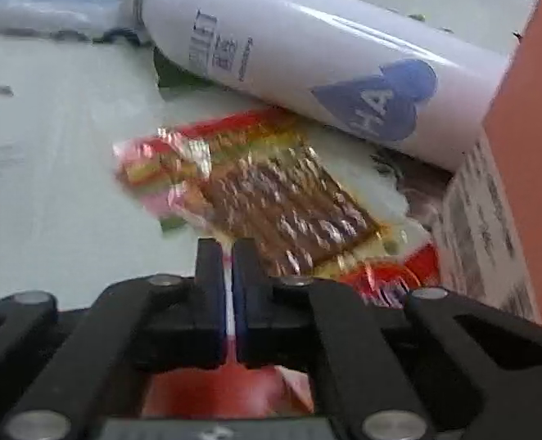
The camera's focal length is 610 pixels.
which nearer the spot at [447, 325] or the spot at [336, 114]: the spot at [447, 325]
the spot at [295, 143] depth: 0.269 metres
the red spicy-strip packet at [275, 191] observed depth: 0.248 metres
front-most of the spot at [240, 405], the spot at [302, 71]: the spot at [240, 405]
